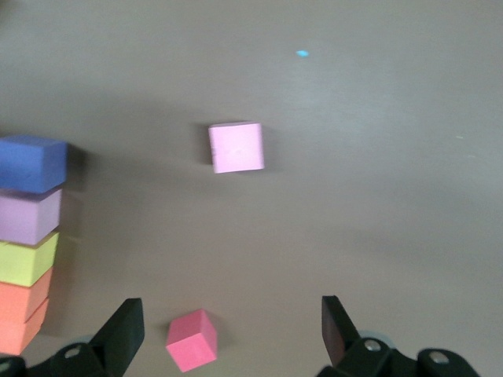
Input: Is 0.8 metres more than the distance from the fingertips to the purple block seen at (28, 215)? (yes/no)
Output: Yes
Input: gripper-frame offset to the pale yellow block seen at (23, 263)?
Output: Left by 0.298 metres, down by 0.068 metres, forward by 0.241 metres
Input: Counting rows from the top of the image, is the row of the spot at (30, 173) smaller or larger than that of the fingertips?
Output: Smaller
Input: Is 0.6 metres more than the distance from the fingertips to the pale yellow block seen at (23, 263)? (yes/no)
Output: Yes
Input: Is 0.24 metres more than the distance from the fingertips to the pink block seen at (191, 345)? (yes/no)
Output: No
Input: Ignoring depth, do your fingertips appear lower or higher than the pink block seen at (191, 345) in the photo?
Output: Higher
